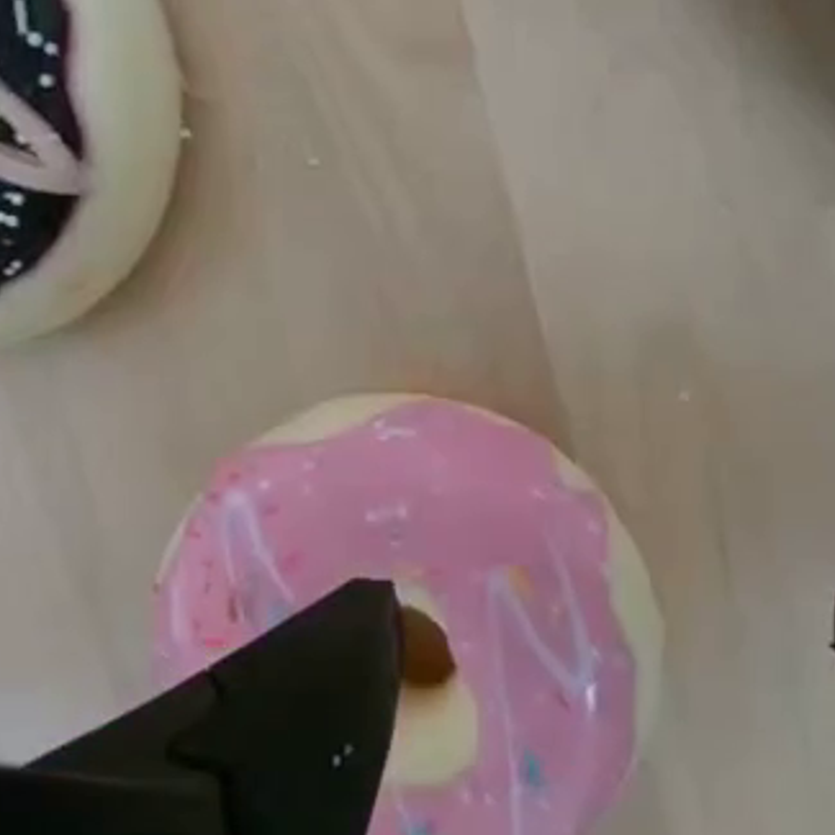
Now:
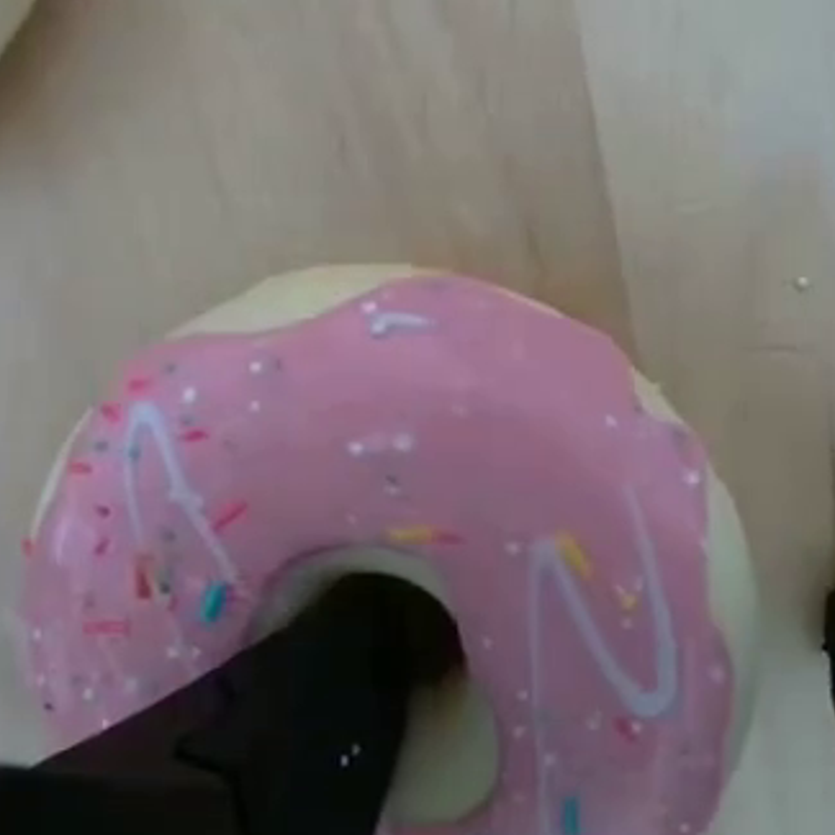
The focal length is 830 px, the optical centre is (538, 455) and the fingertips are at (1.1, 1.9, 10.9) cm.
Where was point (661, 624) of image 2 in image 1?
[578, 628]
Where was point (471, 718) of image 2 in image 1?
[458, 699]
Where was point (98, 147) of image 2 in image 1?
[204, 317]
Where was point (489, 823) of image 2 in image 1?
[475, 777]
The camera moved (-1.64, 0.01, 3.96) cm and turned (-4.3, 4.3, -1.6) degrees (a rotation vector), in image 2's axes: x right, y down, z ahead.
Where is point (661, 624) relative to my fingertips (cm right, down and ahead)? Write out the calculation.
Same point in image 1: (578, 628)
Lens distortion: small
Without the rotation = (578, 628) rotated by (4.3, -4.3, 1.6) degrees = (512, 564)
Parallax in x = 512 − 661 = -149 px
Pixels from centre = 512 − 538 = -26 px
Depth = (focal length × move right − pixels from centre × move ahead) / parallax = (830 × (-1.64) − (-26) × 3.96) / (-149) = (-1361.2 − (-102.96)) / (-149) = -1258.24 / (-149) = 8.4 cm
Right of the camera = (x − centre x) × depth / focal length = (661 − 538) × 8.4 / 830 = 1.2 cm
Down from the camera = (y − centre y) × depth / focal length = (624 − 455) × 8.4 / 830 = 1.7 cm
From the fingertips = (right, down, depth) − fingertips = (1.2, 1.7, 8.4) − (1.1, 1.9, 10.9) = (0.1, -0.2, -2.5) cm
Between the fingers? yes
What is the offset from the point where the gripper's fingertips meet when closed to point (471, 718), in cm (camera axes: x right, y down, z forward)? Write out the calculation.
Same point in image 1: (458, 699)
Lens distortion: small
Without the rotation = (458, 699) rotated by (4.3, -4.3, 1.6) degrees = (391, 632)
Parallax in y = 632 − 718 = -86 px
Pixels from centre = 632 − 455 = 177 px
Depth = (focal length × move down − pixels from centre × move ahead) / parallax = (830 × 0.01 − 177 × 3.96) / (-86) = (8.3 − 700.92) / (-86) = -692.62 / (-86) = 8.1 cm
Right of the camera = (x − centre x) × depth / focal length = (471 − 538) × 8.1 / 830 = -0.7 cm
Down from the camera = (y − centre y) × depth / focal length = (718 − 455) × 8.1 / 830 = 2.6 cm
From the fingertips = (right, down, depth) − fingertips = (-0.7, 2.6, 8.1) − (1.1, 1.9, 10.9) = (-1.8, 0.7, -2.8) cm
Between the fingers? maybe
